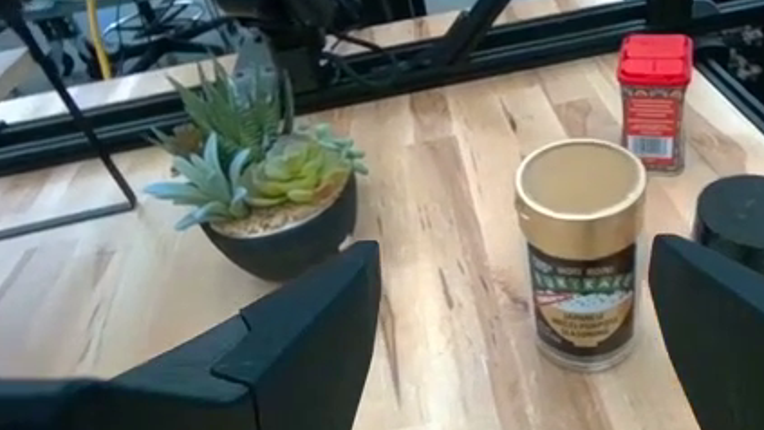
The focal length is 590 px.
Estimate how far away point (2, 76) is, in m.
0.366
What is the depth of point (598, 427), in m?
0.284
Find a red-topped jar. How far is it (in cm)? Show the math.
Position in the image: (656, 56)
Opposite edges: (655, 35), (655, 170)
Apparent size = 170 - 35 = 135 px
Actual size ≈ 9.7 cm
Depth = focal length * actual size / apparent size = 590 * 9.7 / 135 = 42.4 cm
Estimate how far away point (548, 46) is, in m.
0.584
